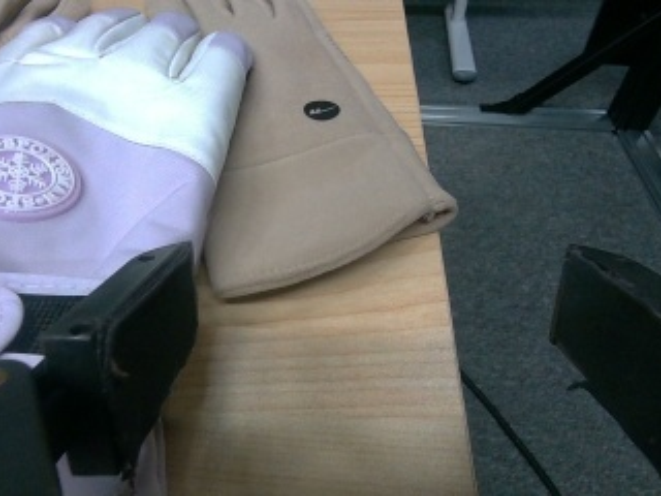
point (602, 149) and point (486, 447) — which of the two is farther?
point (602, 149)

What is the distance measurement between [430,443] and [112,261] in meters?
0.095

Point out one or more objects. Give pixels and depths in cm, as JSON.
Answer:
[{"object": "lilac-and-white glove", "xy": [69, 176], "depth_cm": 13.0}]

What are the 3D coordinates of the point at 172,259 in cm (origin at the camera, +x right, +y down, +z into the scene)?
(-3.1, 0.2, 8.7)

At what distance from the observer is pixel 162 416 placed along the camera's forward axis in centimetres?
11.6

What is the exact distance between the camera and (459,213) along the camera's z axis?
3.395 ft

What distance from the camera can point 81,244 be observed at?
0.396ft

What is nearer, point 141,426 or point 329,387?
point 141,426

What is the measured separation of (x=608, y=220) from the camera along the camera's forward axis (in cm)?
101.1

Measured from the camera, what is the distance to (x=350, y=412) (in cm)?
11.7

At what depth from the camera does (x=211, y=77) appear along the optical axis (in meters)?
0.168

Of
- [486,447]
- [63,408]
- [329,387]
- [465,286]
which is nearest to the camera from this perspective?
[63,408]

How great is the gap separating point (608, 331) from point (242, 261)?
0.099 metres

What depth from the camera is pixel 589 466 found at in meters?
0.695

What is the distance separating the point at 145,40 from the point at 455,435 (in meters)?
0.180

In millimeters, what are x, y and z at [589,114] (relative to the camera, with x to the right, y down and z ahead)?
(740, -381, 1275)

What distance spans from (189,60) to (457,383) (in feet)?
0.510

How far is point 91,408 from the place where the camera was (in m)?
0.065
